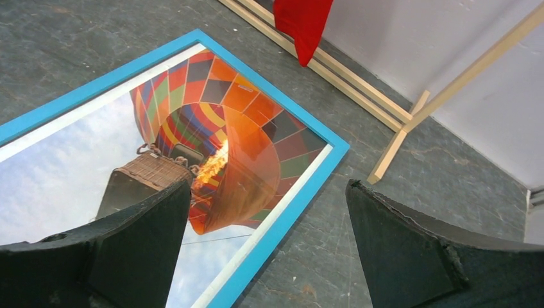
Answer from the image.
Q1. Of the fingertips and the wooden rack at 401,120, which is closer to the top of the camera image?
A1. the wooden rack at 401,120

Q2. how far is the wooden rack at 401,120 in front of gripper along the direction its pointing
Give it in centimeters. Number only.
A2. 27.5

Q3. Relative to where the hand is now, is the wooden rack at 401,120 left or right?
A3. right

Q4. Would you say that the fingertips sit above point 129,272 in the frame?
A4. yes

